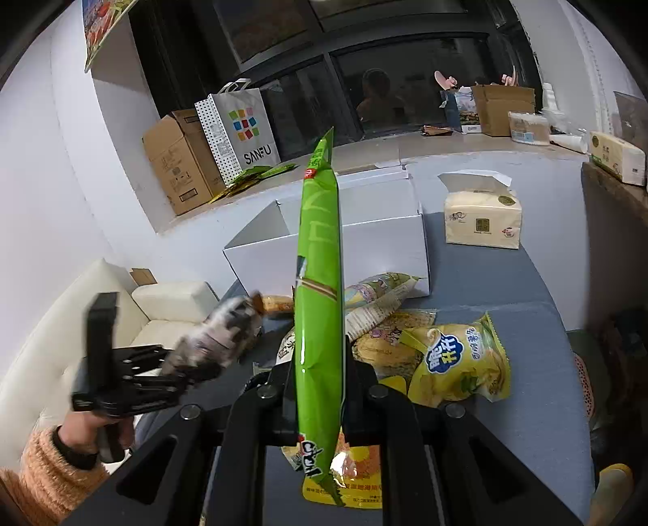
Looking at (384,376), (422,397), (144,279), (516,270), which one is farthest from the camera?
(144,279)

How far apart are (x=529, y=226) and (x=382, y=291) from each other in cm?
47.6

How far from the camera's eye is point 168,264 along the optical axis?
0.938 m

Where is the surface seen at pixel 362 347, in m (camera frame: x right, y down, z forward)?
(0.048, 0.075, 0.266)

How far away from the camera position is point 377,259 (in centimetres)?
29.8

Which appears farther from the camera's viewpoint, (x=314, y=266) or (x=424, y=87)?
(x=424, y=87)

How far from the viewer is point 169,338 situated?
90.6 cm

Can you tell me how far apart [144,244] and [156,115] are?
0.608m

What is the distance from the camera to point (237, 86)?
744 millimetres

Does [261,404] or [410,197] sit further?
[410,197]

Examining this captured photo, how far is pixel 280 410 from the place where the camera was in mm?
74

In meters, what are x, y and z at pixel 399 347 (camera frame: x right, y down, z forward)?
(0.083, 0.070, 0.242)

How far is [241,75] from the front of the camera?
2.723 feet

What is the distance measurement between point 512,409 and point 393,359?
0.138m

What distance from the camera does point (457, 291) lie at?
302mm

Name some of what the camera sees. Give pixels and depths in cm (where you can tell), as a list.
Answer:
- white sofa (81, 324)
- open white box (344, 235)
- tissue pack (482, 219): 32.0 cm
- green snack bag (318, 283): 8.0 cm
- paper shopping bag (239, 130): 82.1 cm

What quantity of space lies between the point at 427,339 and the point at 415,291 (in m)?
0.116

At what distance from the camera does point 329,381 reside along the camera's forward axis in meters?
0.071
